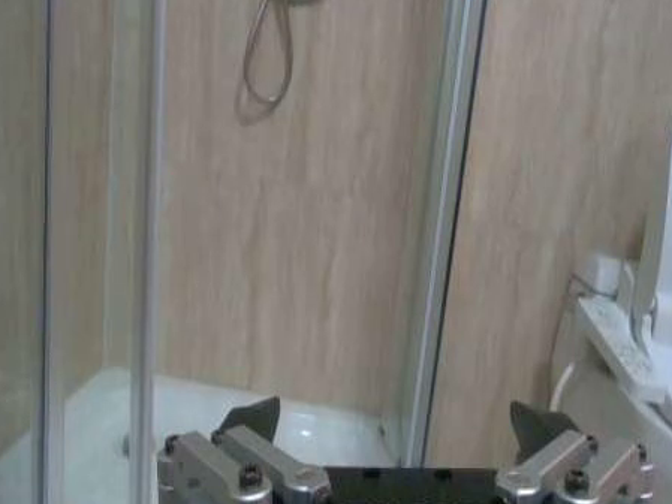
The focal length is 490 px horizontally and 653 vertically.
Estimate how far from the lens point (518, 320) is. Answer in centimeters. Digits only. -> 128
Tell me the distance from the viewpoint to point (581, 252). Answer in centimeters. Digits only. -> 126
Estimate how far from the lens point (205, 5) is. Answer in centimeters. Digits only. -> 122
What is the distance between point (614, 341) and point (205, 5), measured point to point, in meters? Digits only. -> 1.08
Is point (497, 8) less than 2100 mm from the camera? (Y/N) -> Y
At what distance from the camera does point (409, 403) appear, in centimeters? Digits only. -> 96
